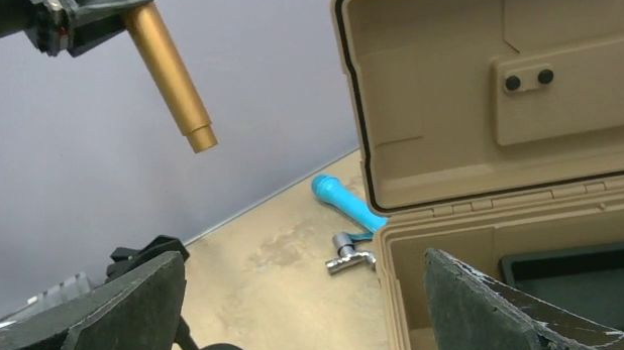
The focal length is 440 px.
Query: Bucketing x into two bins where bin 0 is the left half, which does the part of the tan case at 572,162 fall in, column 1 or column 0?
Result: column 1
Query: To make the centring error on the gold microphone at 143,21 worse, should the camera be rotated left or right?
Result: right
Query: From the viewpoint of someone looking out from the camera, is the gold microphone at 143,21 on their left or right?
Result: left
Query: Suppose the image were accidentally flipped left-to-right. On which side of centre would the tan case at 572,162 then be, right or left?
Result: left
